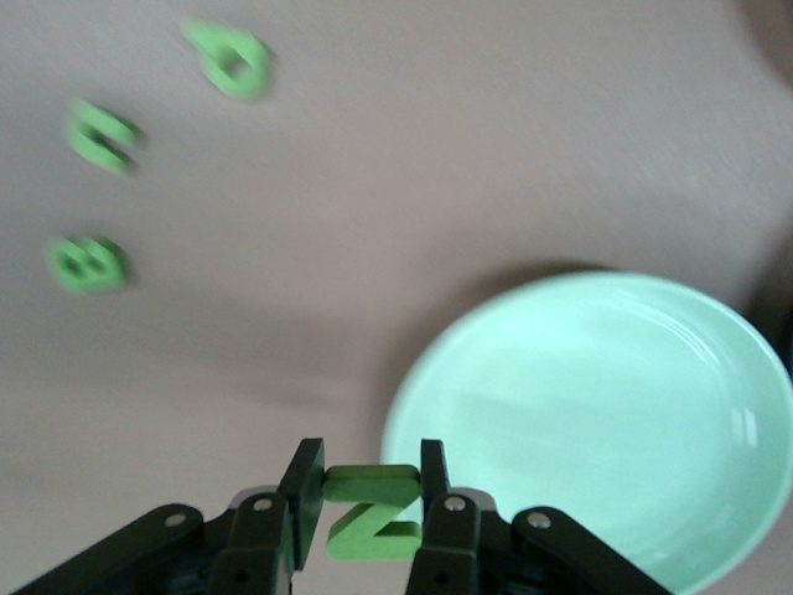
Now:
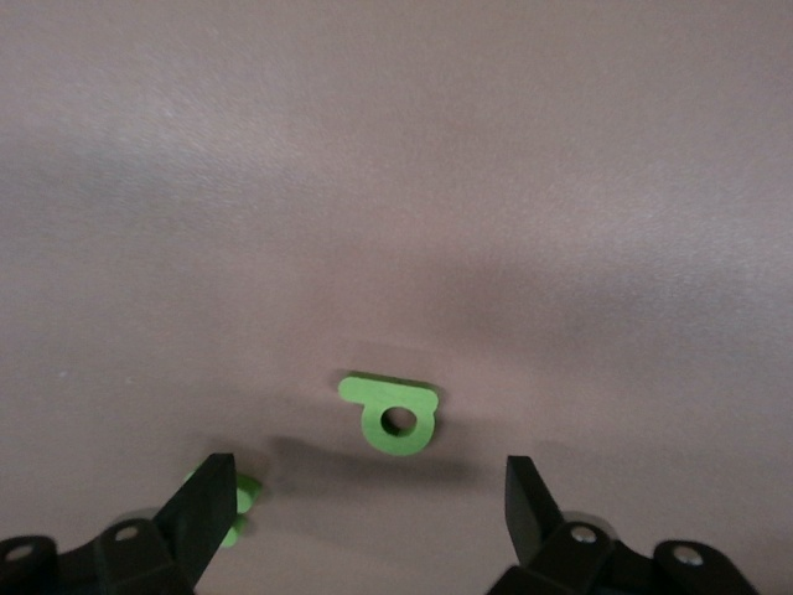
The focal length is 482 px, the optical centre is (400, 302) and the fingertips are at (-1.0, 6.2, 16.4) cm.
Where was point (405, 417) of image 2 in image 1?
[234, 57]
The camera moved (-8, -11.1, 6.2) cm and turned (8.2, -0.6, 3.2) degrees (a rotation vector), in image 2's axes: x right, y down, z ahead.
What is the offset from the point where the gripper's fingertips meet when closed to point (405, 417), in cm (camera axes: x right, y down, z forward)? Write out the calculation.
Match in image 1: (234, 57)
Lens distortion: small
With the camera's turn undone = (234, 57) rotated by (-8.2, 0.6, -3.2) degrees = (238, 148)
Parallax in y = 148 - 417 = -269 px
Pixels from centre = 148 - 302 = -154 px
Depth = (focal length * move down - pixels from centre * move ahead) / parallax = (482 * (-11.1) - (-154) * 6.2) / (-269) = (-5350.2 - (-954.8)) / (-269) = -4395.4 / (-269) = 16.3 cm
Right of the camera = (x - centre x) * depth / focal length = (405 - 400) * 16.3 / 482 = 0.2 cm
Down from the camera = (y - centre y) * depth / focal length = (417 - 302) * 16.3 / 482 = 3.9 cm
Offset = (right, down, depth) - fingertips = (0.2, 3.9, 16.3) - (-1.0, 6.2, 16.4) = (1.2, -2.3, -0.1) cm
Between the fingers? no
